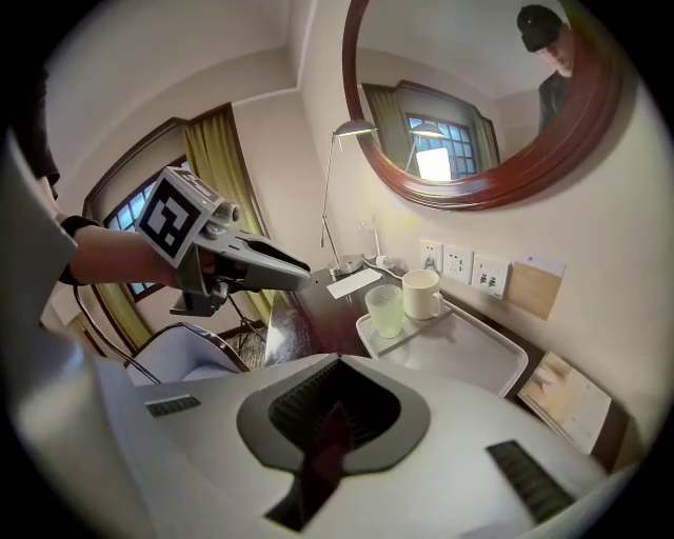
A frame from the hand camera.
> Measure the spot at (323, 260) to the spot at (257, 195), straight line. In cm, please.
about 79.8 centimeters
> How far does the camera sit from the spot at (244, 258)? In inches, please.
about 5.6 inches
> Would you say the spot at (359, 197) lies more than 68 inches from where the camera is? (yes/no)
no
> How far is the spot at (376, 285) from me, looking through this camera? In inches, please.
about 22.3 inches
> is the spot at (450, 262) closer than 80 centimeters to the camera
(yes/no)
yes
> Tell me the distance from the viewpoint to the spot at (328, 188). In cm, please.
about 127.2 centimeters
